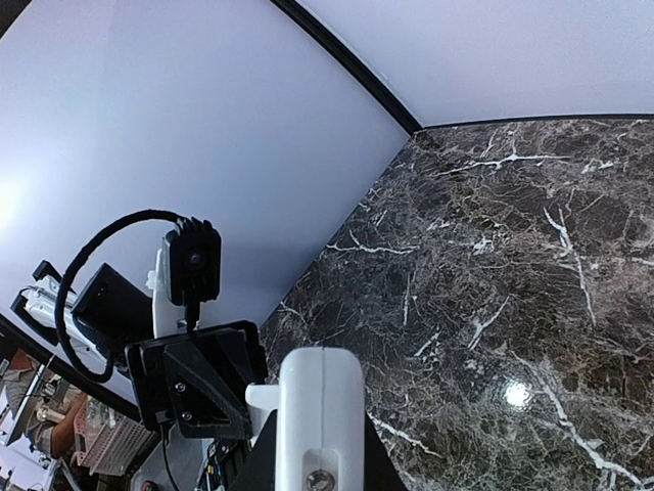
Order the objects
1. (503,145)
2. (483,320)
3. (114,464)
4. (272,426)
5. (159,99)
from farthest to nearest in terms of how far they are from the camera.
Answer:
(114,464)
(159,99)
(503,145)
(483,320)
(272,426)

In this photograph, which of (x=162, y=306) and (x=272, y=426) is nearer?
(x=272, y=426)

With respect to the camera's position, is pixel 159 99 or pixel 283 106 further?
pixel 283 106

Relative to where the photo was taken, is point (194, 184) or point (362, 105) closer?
point (194, 184)

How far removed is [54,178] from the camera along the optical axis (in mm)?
597

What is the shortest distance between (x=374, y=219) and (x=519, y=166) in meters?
0.308

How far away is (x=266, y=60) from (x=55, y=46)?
491 millimetres

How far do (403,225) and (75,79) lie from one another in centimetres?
74.0

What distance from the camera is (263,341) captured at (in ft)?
2.351

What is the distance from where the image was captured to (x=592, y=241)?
282 millimetres

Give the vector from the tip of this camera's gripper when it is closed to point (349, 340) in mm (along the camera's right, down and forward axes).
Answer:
(48, 86, 410)

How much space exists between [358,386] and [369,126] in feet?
2.667

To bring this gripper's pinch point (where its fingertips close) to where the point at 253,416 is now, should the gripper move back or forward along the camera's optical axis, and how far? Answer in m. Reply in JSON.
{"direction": "forward", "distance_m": 0.072}

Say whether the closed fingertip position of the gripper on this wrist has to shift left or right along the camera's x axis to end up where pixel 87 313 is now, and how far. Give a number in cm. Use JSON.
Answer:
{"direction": "left", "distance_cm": 19.1}

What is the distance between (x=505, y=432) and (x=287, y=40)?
811 millimetres

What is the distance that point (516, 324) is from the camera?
308 millimetres

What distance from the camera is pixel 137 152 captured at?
65.0 cm

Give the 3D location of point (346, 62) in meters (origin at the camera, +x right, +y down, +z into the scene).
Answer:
(0.069, -0.428, 0.741)

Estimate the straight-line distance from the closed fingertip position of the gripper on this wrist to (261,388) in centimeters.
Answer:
8.0

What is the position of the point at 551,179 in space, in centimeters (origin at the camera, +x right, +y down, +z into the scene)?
(29.8, -8.5, 37.4)

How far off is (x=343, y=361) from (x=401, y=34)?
0.669 meters

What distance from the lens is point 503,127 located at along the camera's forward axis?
0.522m

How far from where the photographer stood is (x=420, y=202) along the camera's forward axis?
58.7 centimetres

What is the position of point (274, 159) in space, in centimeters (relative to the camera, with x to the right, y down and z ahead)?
(-9.4, -19.1, 74.7)

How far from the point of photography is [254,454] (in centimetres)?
6.8

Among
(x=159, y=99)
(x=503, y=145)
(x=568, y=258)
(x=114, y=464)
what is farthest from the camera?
(x=114, y=464)

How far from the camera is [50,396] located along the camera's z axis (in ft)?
2.562
